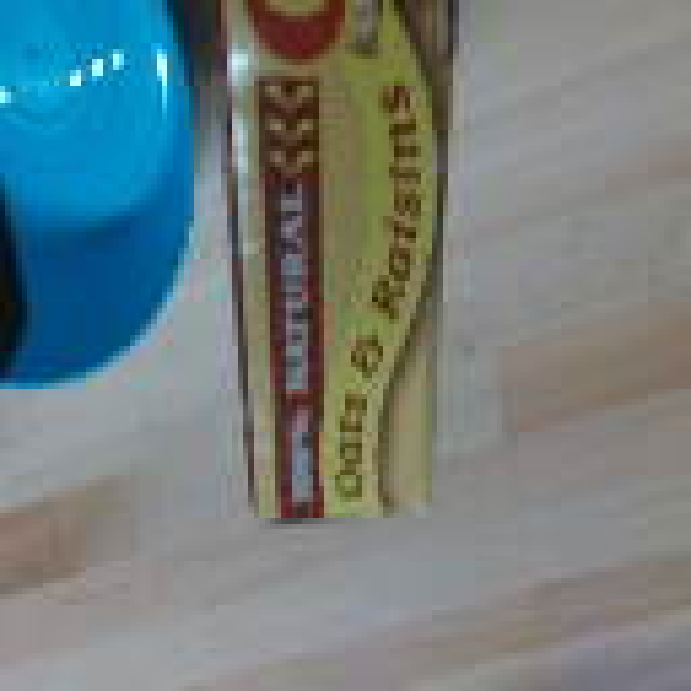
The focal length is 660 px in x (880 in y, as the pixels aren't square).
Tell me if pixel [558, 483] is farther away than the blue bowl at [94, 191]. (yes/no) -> Yes
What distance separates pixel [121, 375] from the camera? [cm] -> Approx. 27.2 cm
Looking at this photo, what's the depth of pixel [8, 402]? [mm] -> Approx. 276 mm
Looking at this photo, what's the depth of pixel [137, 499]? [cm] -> Approx. 29.8 cm
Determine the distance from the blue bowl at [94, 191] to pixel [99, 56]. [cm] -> Approx. 3.6 cm
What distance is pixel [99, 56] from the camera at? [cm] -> Approx. 22.4 cm
